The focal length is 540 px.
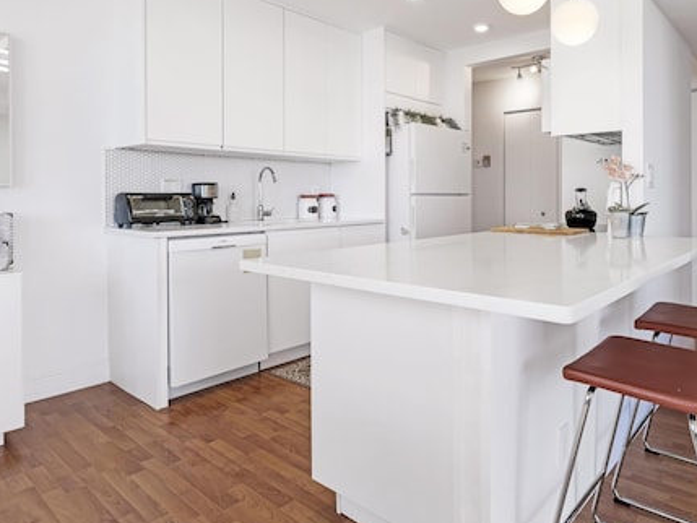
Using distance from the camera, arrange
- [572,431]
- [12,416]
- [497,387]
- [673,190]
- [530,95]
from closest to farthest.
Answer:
[497,387], [572,431], [12,416], [673,190], [530,95]

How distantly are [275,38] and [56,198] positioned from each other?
5.53 feet

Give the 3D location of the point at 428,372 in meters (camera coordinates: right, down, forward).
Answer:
(0.22, 0.31, 1.50)

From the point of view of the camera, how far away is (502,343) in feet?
4.48

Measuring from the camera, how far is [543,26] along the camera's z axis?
3.94 meters

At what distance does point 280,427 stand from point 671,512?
1.68m

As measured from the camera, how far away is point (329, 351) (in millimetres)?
1810

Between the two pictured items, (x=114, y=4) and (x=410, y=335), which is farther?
(x=114, y=4)

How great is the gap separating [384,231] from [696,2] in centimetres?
251

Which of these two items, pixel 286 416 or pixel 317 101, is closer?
pixel 286 416

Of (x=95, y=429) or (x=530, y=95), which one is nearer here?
(x=95, y=429)

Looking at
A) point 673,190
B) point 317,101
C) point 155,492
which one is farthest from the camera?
point 317,101

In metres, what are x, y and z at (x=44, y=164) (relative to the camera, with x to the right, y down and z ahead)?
(-1.67, -0.54, 3.15)

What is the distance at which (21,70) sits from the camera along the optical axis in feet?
9.97

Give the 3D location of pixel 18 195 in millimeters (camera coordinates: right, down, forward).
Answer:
(-1755, -361, 3065)

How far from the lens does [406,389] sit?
1569mm

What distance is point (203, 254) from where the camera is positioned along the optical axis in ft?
10.2

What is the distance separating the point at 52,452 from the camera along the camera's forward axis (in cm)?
255

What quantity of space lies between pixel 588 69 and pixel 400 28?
1767mm

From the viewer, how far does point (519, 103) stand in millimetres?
5716

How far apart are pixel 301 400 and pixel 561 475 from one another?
1618mm

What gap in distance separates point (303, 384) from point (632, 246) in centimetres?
202

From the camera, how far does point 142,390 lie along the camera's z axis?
3.14 m
